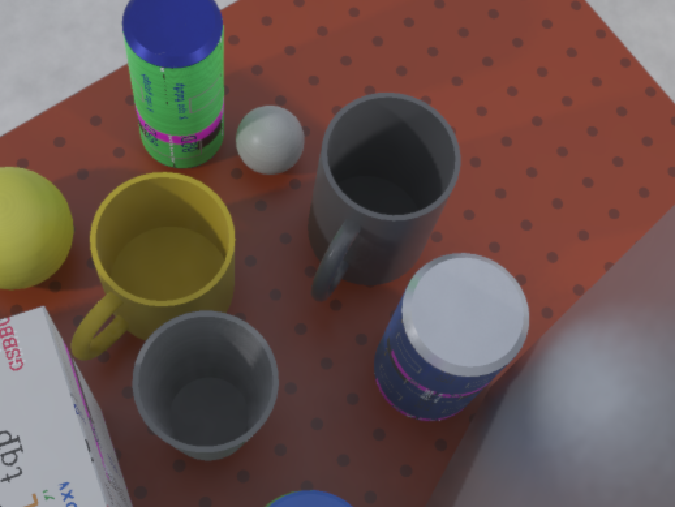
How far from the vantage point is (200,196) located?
0.615 meters

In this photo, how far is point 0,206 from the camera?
1.955ft

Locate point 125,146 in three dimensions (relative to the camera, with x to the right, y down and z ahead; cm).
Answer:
(-13.5, -6.8, 69.3)

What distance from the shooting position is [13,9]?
176.0 centimetres

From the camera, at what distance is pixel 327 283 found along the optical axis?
1.951 ft

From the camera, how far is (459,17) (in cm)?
75.0

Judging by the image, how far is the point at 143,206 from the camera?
2.082 feet

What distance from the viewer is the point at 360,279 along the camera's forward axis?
0.667 metres

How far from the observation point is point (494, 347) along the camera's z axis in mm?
542

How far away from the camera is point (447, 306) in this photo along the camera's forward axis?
54.7cm

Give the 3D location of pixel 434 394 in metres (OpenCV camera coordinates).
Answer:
(0.053, 0.076, 0.583)
